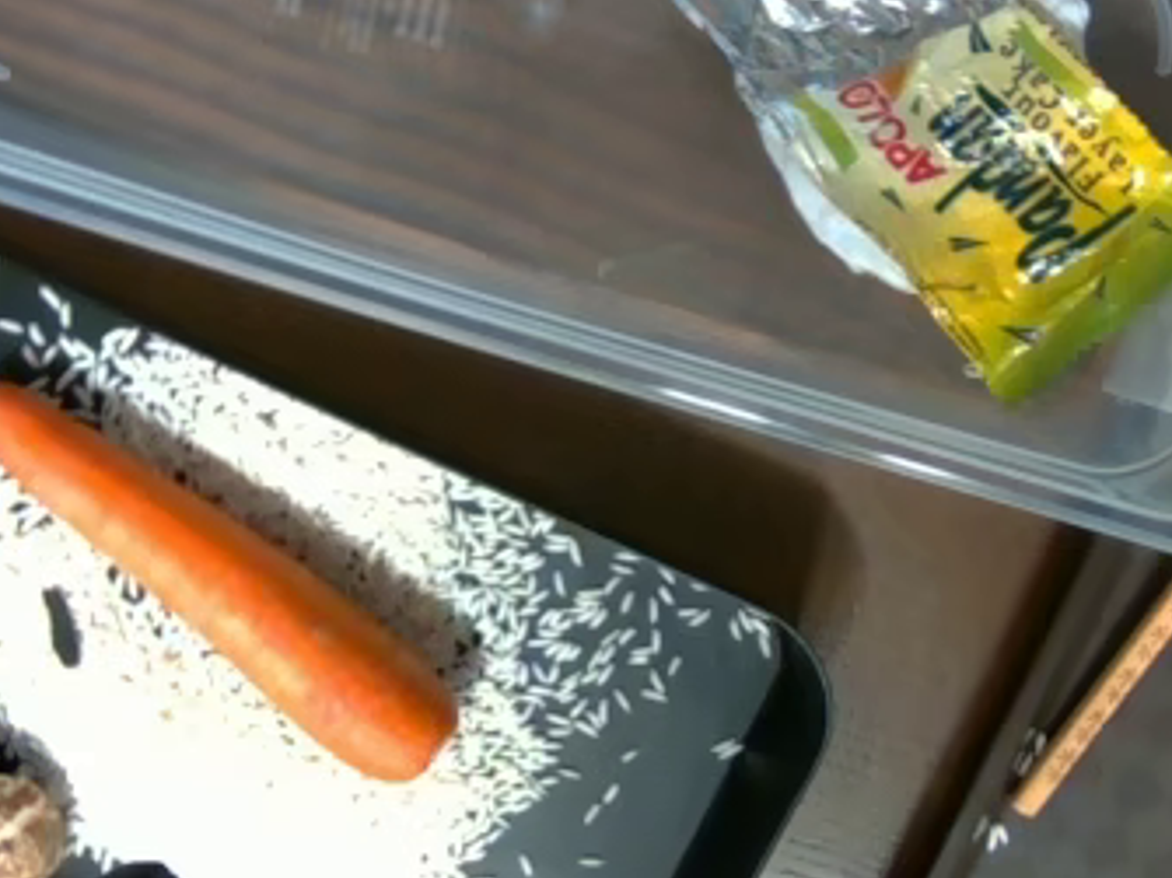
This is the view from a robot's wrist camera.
**Question:** To hide the carrot, which half of the photo should you cover, the right or left?
1) left
2) right
**Answer:** 1) left

**Question:** Using only one horizontal arrow key, which one, right or left, walks a crosshair from the carrot onto the yellow-green wrapper?
1) left
2) right
**Answer:** 2) right

**Question:** In OpenGL-style texture coordinates with v = 0 at the bottom of the image, which has the greater v, the yellow-green wrapper or the carrot?
1) the yellow-green wrapper
2) the carrot
**Answer:** 1) the yellow-green wrapper

**Question:** Is the yellow-green wrapper more or less of a hazard to an arm working on the right side of the view than to one on the left?
1) more
2) less
**Answer:** 1) more

